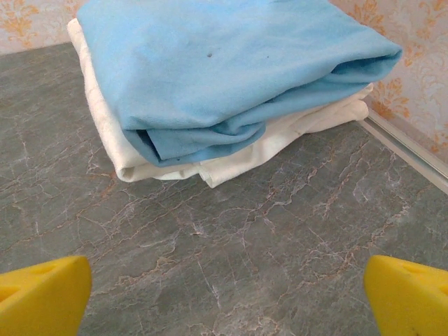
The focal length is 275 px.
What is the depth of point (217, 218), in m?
0.18
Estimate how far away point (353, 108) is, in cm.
24.4
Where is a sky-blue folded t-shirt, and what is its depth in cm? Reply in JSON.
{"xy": [224, 70], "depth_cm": 17.1}
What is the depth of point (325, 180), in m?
0.20
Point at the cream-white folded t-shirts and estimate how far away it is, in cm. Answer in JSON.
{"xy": [280, 143], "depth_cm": 21.7}
